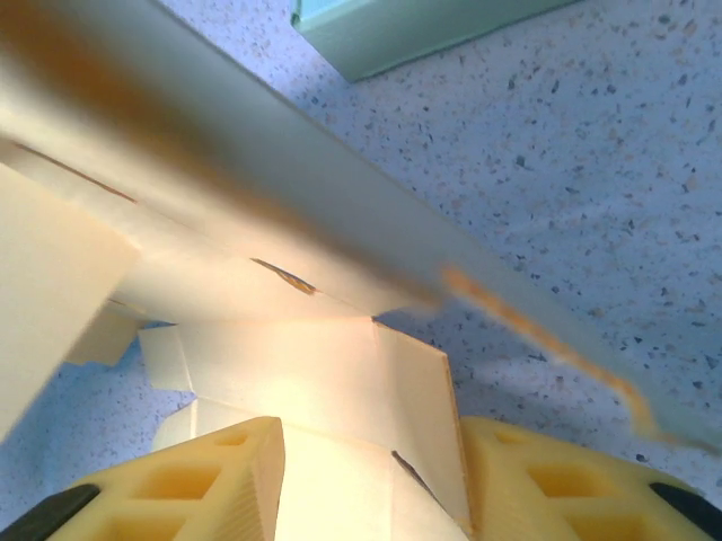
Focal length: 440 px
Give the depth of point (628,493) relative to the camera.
60 mm
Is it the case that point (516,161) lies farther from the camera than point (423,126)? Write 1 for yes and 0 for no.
0
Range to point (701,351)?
119 mm
